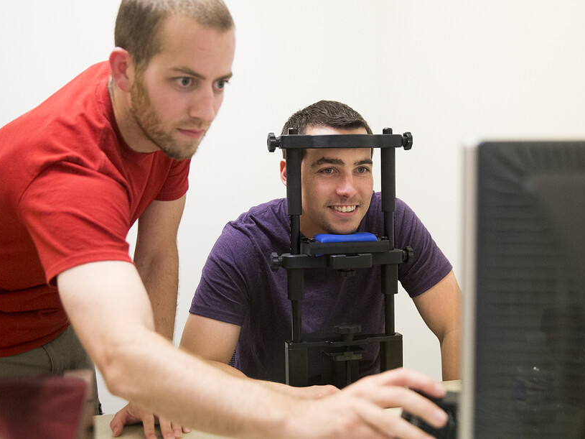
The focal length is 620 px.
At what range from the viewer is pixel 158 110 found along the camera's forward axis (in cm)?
105

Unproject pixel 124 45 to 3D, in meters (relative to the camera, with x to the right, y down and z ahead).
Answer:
(-0.29, -0.30, 1.07)

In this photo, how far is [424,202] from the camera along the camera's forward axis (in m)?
2.60

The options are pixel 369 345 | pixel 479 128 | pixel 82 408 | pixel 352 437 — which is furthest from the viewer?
pixel 479 128

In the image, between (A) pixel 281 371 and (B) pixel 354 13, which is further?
(B) pixel 354 13

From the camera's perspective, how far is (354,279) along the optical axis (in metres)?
1.70

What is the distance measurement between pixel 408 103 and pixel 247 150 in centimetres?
76

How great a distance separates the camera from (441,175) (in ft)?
7.98

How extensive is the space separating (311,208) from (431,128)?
3.37 feet

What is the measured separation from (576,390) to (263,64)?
2.51 m

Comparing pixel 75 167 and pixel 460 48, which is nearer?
pixel 75 167

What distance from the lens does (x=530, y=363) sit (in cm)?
52

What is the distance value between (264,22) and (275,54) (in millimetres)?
151

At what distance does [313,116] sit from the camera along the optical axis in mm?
1738

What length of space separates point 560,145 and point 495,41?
5.56ft

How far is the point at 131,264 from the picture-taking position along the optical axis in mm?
852

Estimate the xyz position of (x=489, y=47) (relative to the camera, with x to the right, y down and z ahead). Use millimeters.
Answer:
(678, -589, 2096)

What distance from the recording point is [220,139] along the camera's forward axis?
2821mm

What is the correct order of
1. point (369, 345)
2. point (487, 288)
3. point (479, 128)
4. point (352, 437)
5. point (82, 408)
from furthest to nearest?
point (479, 128) > point (369, 345) > point (82, 408) > point (352, 437) > point (487, 288)

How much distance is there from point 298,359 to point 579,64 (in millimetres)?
1117

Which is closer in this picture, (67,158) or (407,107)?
(67,158)

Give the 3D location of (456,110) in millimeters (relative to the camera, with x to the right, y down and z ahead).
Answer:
(618, -412, 2309)

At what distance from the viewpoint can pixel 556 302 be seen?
519 mm
